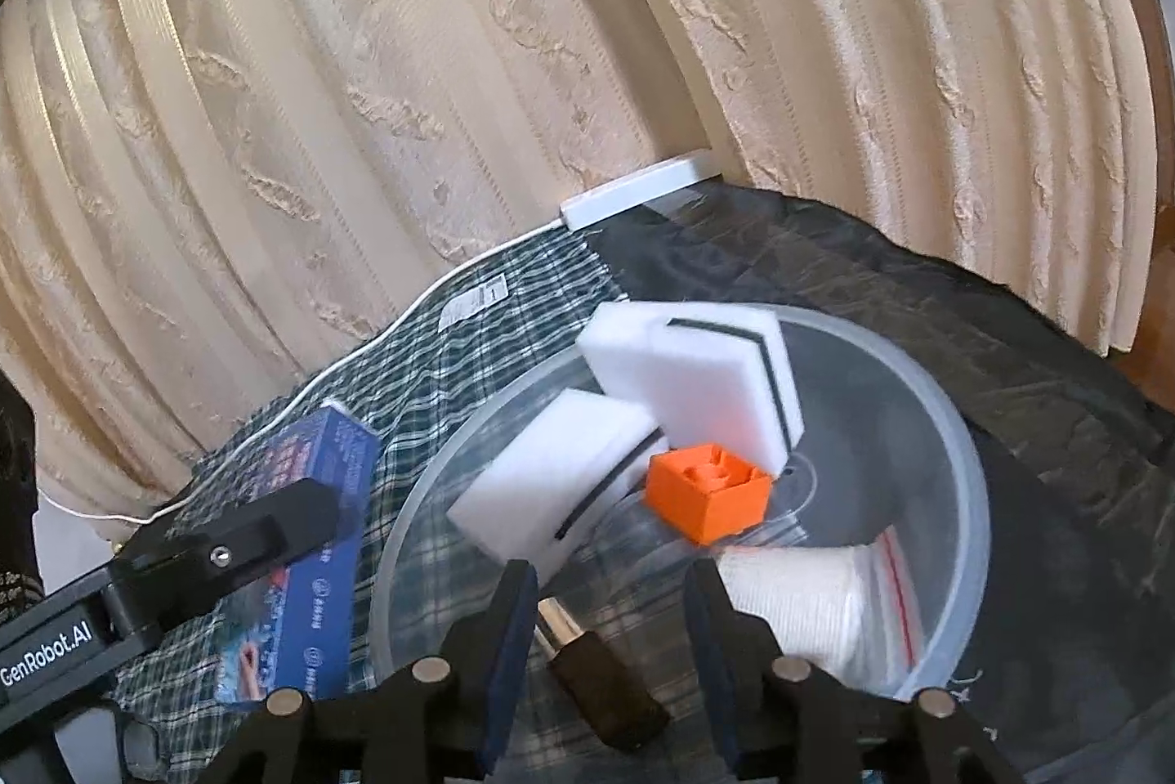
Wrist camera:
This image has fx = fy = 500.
> To crop away whatever lies beyond the white roll, on the side opposite the small dark bottle at (603, 673), which edge of the image would you trim, left or right?
right
> In a frame centered on the white roll with image x pointing right, is the x coordinate of the small dark bottle at (603, 673) positive or negative?
negative
> In a Cartesian frame with y pointing up over the image, would subtracting the y of the small dark bottle at (603, 673) from the y of the orange block at (709, 489) give a negative or positive number?
positive
